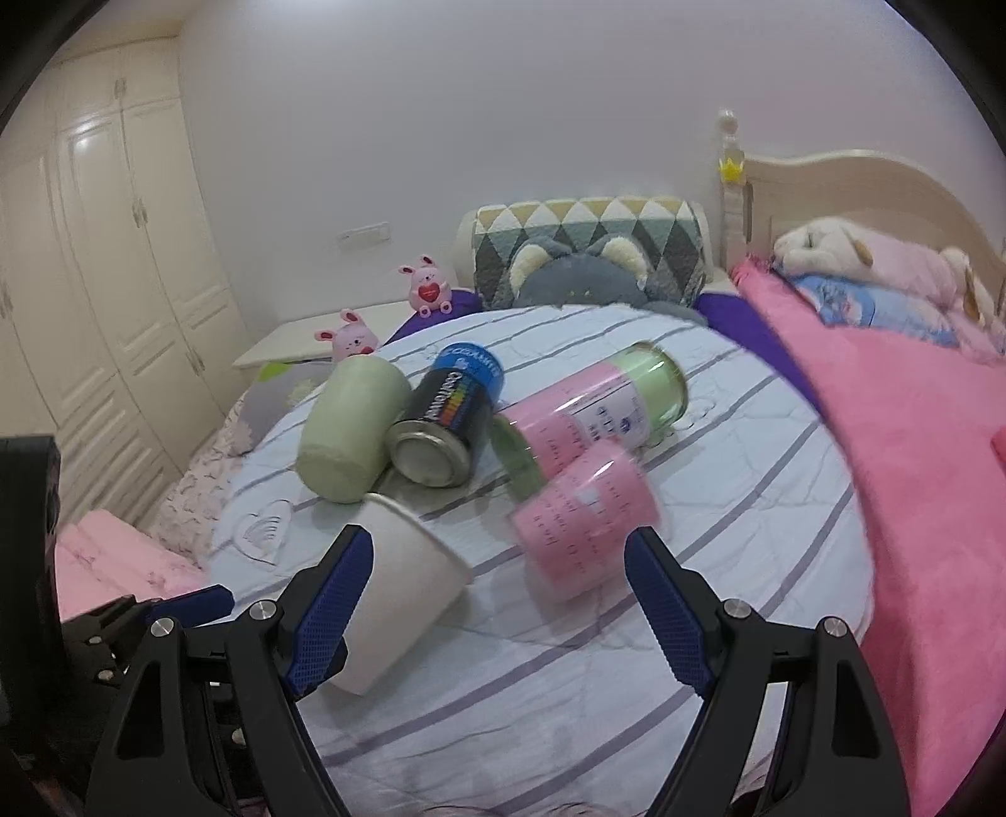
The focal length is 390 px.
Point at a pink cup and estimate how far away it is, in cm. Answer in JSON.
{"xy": [574, 526], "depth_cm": 16.9}
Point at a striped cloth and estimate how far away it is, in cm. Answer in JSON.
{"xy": [525, 704], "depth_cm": 14.8}
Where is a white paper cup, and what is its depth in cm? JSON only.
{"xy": [417, 580], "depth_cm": 16.1}
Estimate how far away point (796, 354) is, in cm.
59.5
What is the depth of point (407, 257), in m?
1.32
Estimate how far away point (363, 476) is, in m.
0.26
